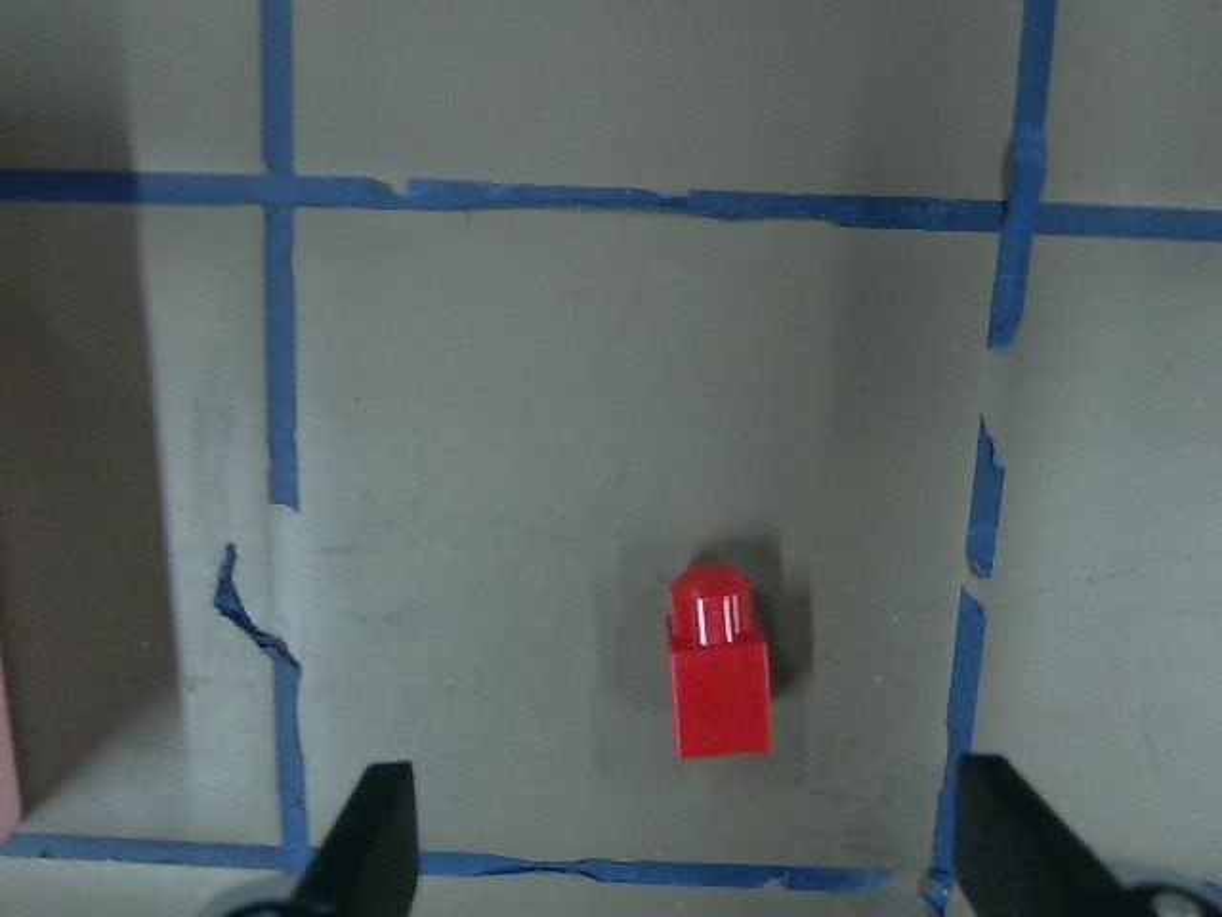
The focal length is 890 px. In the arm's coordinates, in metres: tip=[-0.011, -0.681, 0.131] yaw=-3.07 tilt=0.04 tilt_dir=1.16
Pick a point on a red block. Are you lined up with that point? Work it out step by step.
Red block: pixel (718, 650)
Going straight down, the gripper lands at: (657, 565)
Gap right in the picture ~ 0.019 m
Gap up in the picture ~ -0.020 m
Picture right, in the arm's axes = (cos(yaw), sin(yaw)) = (cos(-3.07), sin(-3.07)) = (-0.997, -0.072)
Picture up, in the arm's axes = (-sin(yaw), cos(yaw)) = (0.072, -0.997)
Move = gap right * picture right + gap up * picture up = 0.019 * (-0.997, -0.072) + (-0.020) * (0.072, -0.997) = (-0.020, 0.019) m
Target = tip + move = (-0.011, -0.681) + (-0.020, 0.019) = (-0.031, -0.662) m
Distance to move = sqrt((-0.020)**2 + 0.019**2) = 0.028 m
Lined up (within 0.02 m)? 0.028 >= 0.02, so no
